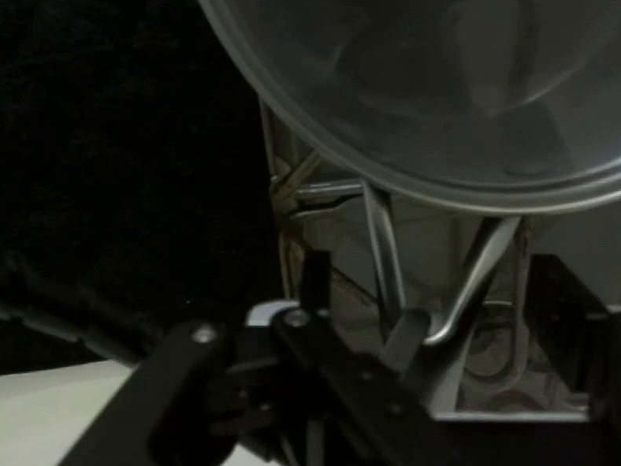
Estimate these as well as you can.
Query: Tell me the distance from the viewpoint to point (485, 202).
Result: 166 millimetres
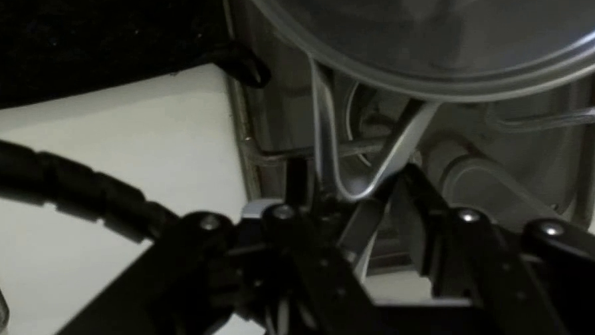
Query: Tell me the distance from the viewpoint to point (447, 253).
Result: 136 millimetres
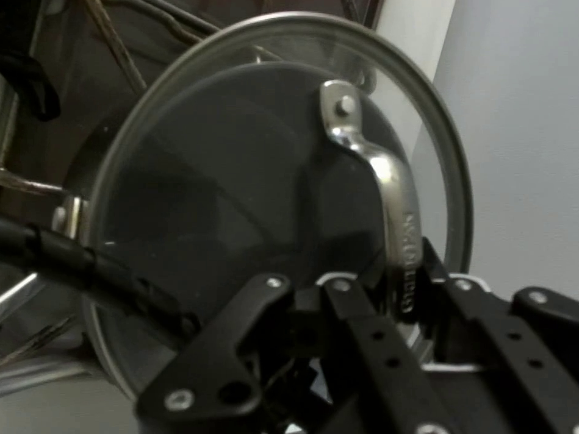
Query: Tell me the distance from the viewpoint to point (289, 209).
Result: 164 millimetres
